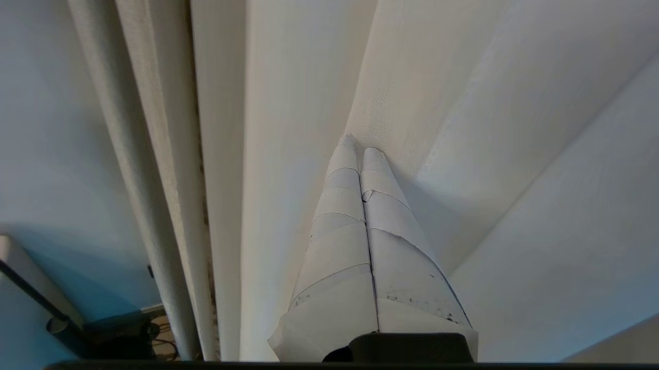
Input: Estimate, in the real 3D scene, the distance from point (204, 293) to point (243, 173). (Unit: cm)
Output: roughly 26.1 centimetres
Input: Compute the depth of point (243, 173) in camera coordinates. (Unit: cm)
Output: roughly 29.7 centimetres
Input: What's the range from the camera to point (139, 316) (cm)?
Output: roughly 110.1 centimetres
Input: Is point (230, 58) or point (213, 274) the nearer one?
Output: point (230, 58)
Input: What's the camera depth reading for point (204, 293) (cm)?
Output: roughly 47.3 centimetres
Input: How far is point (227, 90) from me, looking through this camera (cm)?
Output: roughly 24.5 centimetres
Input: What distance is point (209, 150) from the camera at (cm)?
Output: roughly 28.5 centimetres
